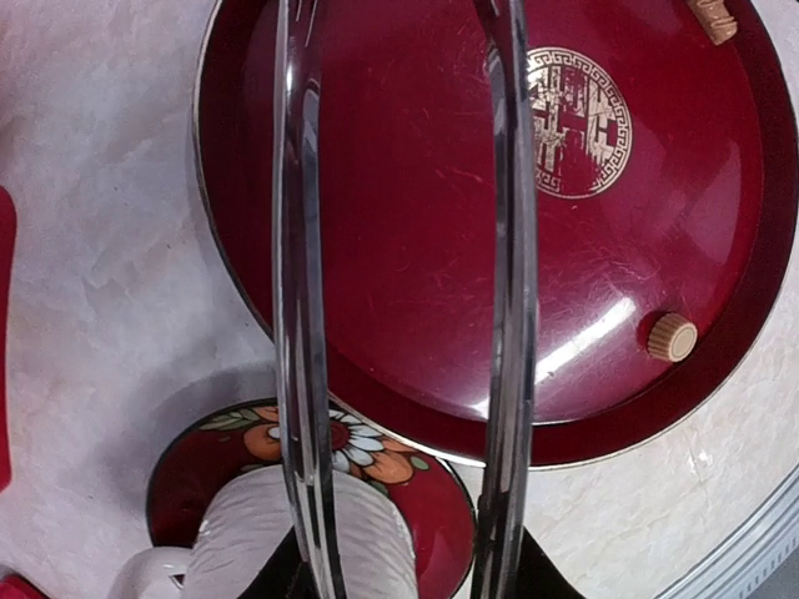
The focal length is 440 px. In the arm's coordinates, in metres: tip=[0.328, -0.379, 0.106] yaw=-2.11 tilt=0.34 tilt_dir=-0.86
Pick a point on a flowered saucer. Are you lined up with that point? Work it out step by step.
Flowered saucer: at (234, 442)
Where the gripper would land: (382, 406)
Gap right in the image ≈ -0.064 m
Gap up in the image ≈ -0.020 m
Image right, in the arm's axes = (cos(yaw), sin(yaw)) = (cos(-2.11), sin(-2.11)) = (-0.513, -0.858)
Image up, in the arm's axes = (-sin(yaw), cos(yaw)) = (0.858, -0.513)
Move = gap right × image right + gap up × image up = -0.064 × (-0.513, -0.858) + (-0.020) × (0.858, -0.513) = (0.016, 0.065) m
Target = tip + move = (0.328, -0.379) + (0.016, 0.065) = (0.344, -0.314) m
Distance to move = √(0.016² + 0.065²) = 0.067 m
Lined up (within 0.02 m)? 0.067 ≥ 0.02, so no
